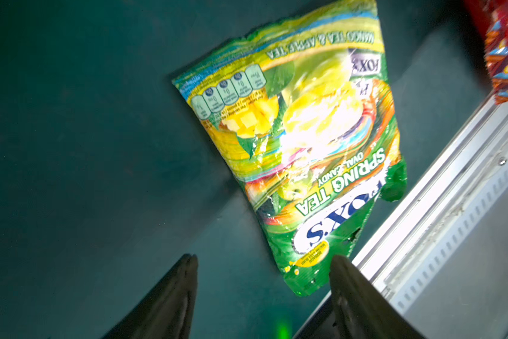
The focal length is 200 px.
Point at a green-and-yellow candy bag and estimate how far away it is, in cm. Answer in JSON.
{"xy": [288, 96], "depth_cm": 11.3}
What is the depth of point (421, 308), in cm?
25.6
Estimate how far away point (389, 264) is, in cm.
21.9
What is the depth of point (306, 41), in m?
0.11
